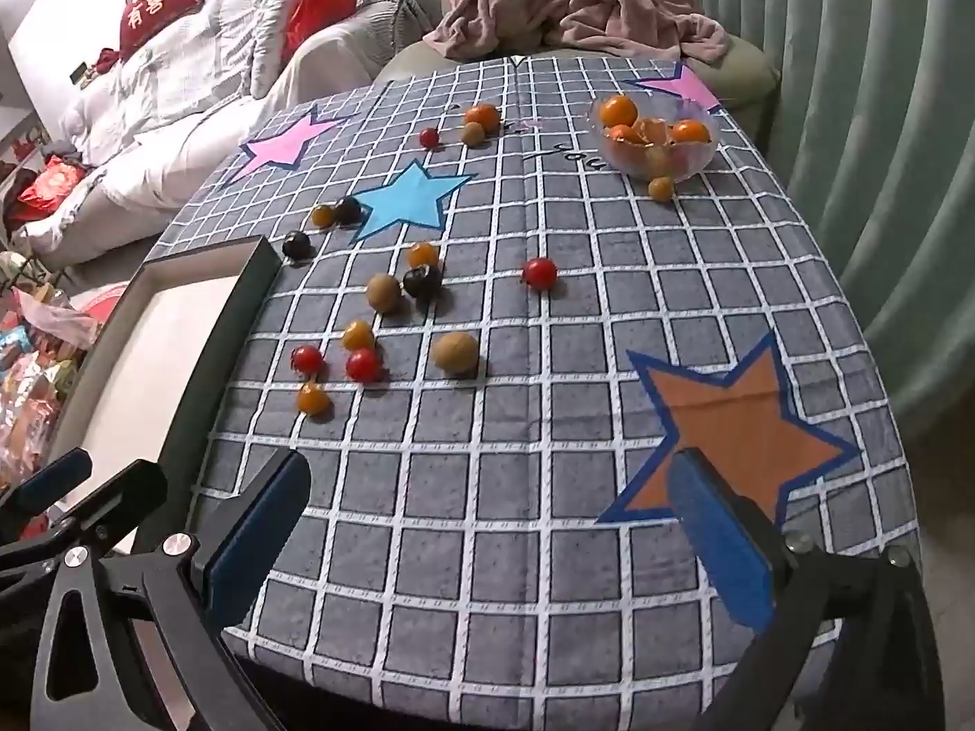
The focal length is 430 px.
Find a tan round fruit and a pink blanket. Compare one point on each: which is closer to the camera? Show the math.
Tan round fruit: pixel (456, 351), depth ≈ 24.3 cm
Pink blanket: pixel (625, 5), depth ≈ 69.7 cm
Comparison: 24.3 < 69.7
Closer: tan round fruit
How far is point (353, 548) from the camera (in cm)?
19.8
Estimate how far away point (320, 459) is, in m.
0.23
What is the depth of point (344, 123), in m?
0.55
